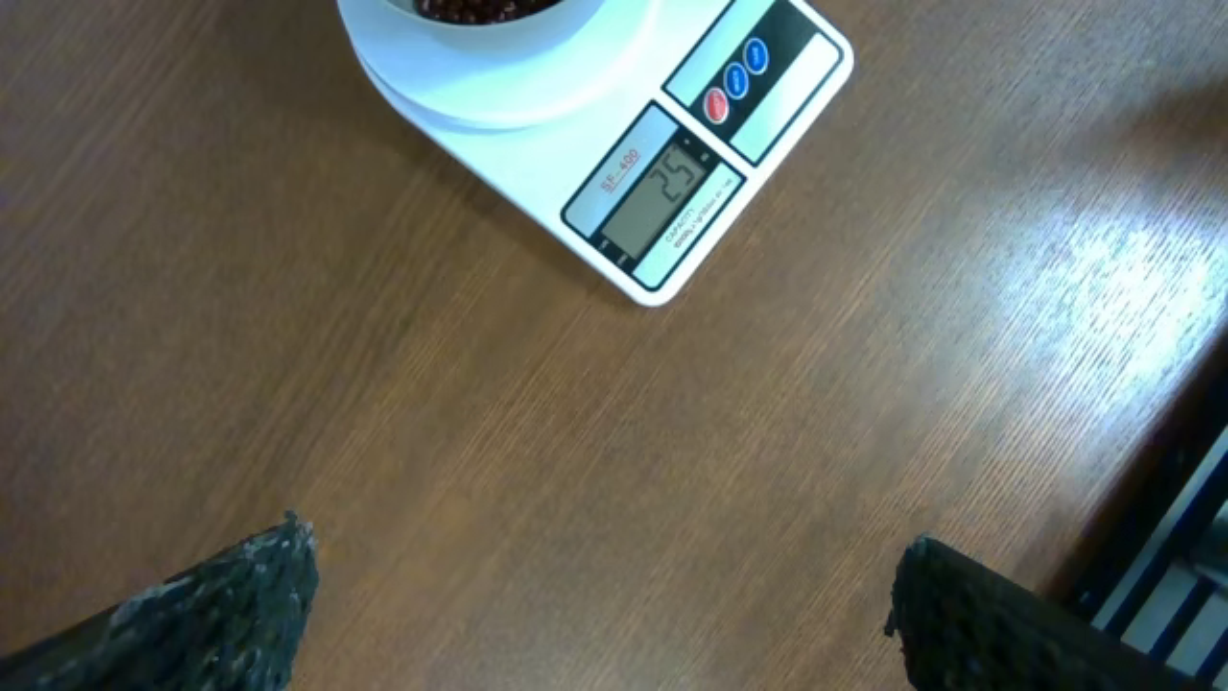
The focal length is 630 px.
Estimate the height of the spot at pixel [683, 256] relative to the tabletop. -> 16mm
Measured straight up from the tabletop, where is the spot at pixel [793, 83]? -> 17mm
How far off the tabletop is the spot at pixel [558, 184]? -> 23mm
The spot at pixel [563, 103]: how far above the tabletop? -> 34mm
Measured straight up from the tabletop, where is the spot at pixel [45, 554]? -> 0mm
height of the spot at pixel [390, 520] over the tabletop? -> 0mm
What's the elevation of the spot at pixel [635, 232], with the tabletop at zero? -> 19mm
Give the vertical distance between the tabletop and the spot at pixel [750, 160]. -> 16mm
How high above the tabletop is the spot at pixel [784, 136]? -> 15mm
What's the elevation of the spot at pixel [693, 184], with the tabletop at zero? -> 18mm
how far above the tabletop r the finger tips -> 199mm
